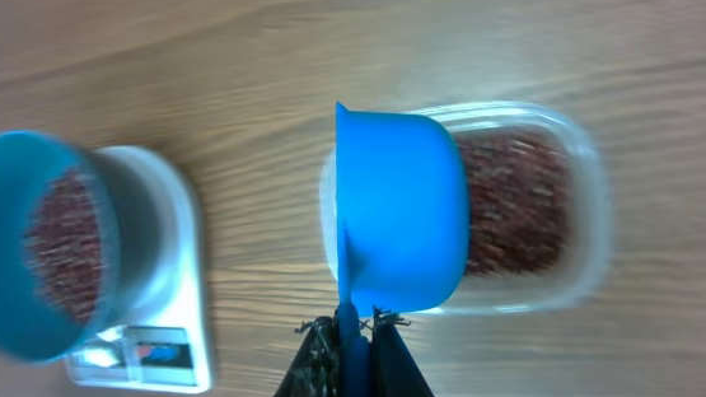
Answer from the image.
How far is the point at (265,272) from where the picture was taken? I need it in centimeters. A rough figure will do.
36
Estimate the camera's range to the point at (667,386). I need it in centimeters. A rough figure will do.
27
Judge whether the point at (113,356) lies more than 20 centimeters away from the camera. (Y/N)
Y
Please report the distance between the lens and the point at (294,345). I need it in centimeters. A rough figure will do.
35
